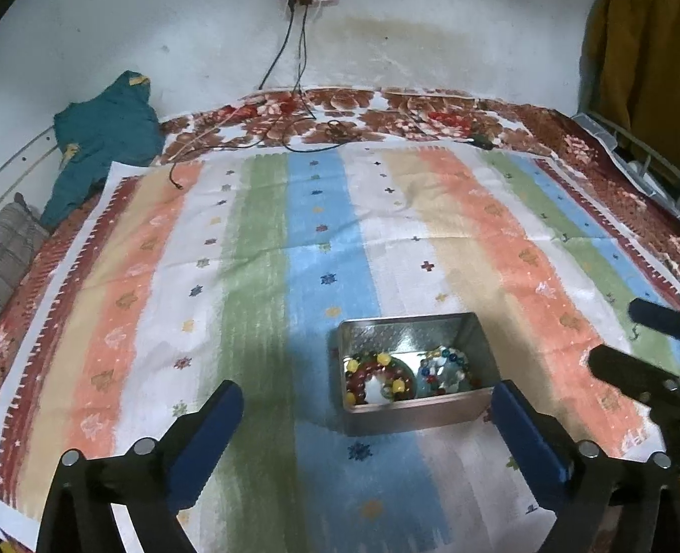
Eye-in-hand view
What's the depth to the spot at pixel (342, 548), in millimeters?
173 millimeters

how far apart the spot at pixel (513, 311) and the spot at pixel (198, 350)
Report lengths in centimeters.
39.9 centimeters

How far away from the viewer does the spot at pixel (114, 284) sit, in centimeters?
40.5 centimeters

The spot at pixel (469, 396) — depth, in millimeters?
222 millimeters

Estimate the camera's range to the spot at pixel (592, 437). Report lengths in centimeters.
22.0 centimeters

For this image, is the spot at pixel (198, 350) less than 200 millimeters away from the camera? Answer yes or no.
No

